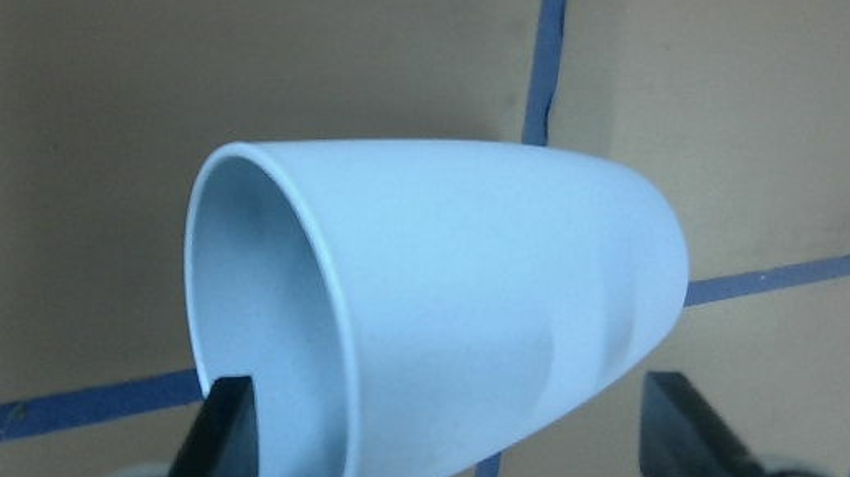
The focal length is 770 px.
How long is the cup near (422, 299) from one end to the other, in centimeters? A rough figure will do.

My estimate is 12 centimeters.

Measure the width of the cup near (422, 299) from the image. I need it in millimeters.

About 69 millimeters, judging by the image.

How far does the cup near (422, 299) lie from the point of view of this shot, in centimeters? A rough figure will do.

13 centimeters, roughly.

